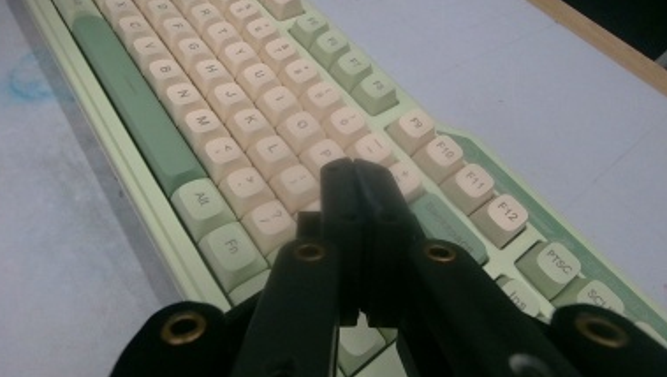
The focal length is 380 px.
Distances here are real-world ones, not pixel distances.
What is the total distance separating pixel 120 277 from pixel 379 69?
156 mm

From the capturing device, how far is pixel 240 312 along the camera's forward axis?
0.221ft

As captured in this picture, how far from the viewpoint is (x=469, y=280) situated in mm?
67

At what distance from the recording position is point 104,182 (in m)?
0.172

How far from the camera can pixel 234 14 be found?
0.682ft

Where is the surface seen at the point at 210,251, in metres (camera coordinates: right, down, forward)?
(-0.045, 0.023, 0.138)

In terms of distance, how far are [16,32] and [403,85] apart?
23.6 centimetres

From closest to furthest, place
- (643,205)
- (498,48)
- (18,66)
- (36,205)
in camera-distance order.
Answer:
(36,205) → (18,66) → (643,205) → (498,48)

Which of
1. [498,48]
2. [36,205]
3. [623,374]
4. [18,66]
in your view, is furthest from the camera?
[498,48]

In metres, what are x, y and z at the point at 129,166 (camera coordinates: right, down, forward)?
(-0.086, -0.009, 0.157)

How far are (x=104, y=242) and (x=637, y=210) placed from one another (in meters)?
0.294

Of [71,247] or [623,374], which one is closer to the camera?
[623,374]

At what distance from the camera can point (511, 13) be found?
34.9cm

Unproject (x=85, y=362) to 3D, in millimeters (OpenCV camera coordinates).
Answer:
(-88, 62, 133)

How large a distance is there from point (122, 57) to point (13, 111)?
0.062m

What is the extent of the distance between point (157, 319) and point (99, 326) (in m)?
0.104

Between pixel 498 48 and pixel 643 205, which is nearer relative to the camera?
pixel 643 205

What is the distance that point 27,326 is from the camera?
135 mm

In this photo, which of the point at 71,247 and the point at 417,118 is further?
the point at 417,118

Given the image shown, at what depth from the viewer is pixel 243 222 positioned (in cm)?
14.9

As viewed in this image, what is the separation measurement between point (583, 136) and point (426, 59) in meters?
0.121

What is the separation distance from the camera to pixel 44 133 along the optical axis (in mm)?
180

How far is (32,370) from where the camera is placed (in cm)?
12.8
